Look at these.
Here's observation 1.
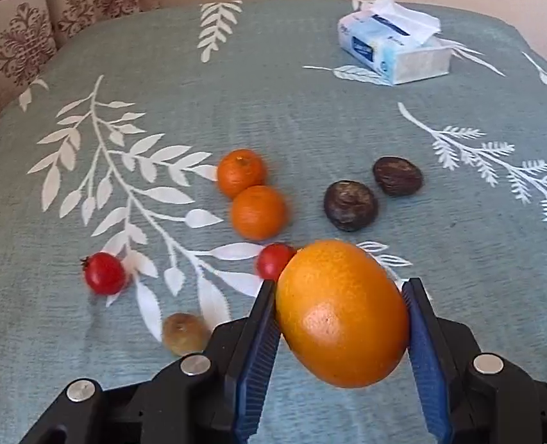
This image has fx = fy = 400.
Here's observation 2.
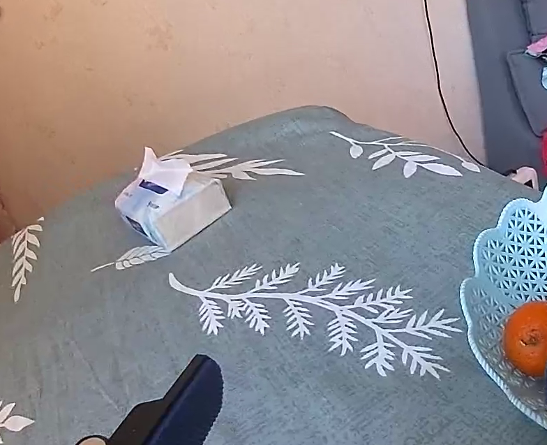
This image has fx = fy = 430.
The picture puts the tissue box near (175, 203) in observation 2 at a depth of 44.3 cm.
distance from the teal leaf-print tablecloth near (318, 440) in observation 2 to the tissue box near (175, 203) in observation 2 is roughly 29.4 cm
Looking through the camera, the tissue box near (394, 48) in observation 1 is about 39.4 cm away.
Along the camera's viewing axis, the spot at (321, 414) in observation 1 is 19.6 cm out.
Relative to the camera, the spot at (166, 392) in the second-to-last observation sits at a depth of 7.2 cm.
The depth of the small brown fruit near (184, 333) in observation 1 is 21.4 cm.
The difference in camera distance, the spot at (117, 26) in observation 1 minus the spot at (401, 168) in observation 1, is 24.3 cm.
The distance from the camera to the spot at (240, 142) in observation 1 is 36.0 cm.
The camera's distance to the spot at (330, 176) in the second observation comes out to 48.1 cm.
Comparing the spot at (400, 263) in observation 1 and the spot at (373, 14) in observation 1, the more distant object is the spot at (373, 14) in observation 1.
